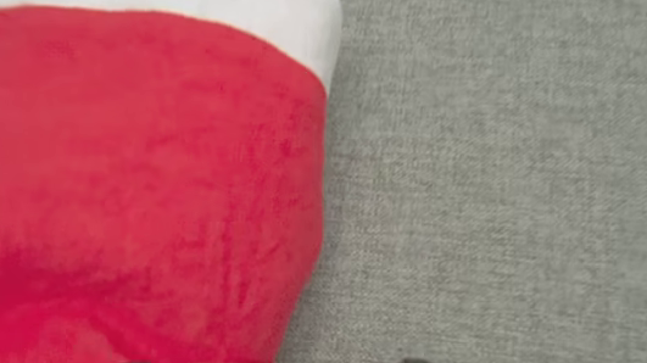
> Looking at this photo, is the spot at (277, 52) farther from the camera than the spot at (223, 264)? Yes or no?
yes
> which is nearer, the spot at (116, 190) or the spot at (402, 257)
the spot at (116, 190)
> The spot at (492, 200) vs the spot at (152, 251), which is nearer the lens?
the spot at (152, 251)
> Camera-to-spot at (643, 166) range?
14.2 cm
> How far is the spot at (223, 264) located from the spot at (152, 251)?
1.3 cm
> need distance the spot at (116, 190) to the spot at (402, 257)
6.3 cm
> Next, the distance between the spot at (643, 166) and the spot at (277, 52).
8.3 cm
